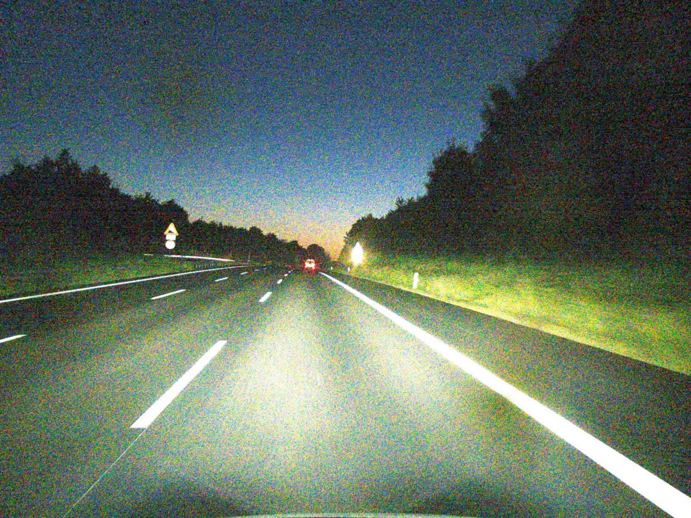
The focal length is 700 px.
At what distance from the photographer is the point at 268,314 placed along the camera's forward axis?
18.6m

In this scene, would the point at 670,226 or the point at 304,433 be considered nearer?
the point at 304,433

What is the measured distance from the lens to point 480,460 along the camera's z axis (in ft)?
17.7

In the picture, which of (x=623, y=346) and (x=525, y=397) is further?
(x=623, y=346)

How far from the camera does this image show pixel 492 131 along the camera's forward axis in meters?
38.2

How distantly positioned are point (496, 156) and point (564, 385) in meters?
31.1

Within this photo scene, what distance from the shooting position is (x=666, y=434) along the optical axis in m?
6.24

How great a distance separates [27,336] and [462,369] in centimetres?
792

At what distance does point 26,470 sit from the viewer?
4911 mm

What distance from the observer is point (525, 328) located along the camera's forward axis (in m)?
15.9

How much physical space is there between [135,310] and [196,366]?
981cm

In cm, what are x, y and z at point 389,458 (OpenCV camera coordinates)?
(34, 147, 541)

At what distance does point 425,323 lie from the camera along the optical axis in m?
16.6

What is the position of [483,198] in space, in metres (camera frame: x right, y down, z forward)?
(7.81, -3.26, 39.59)

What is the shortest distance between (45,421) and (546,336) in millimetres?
10483

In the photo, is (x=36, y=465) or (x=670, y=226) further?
(x=670, y=226)

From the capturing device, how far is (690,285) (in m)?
16.5

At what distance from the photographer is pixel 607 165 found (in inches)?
970

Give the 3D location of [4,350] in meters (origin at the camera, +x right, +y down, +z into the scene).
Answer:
(-5.36, 1.37, 10.81)

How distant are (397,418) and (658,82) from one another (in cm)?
2303

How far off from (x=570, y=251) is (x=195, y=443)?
21.0 metres

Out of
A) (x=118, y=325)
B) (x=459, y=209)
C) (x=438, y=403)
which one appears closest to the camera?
(x=438, y=403)

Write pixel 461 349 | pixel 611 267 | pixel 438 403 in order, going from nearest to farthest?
pixel 438 403 → pixel 461 349 → pixel 611 267
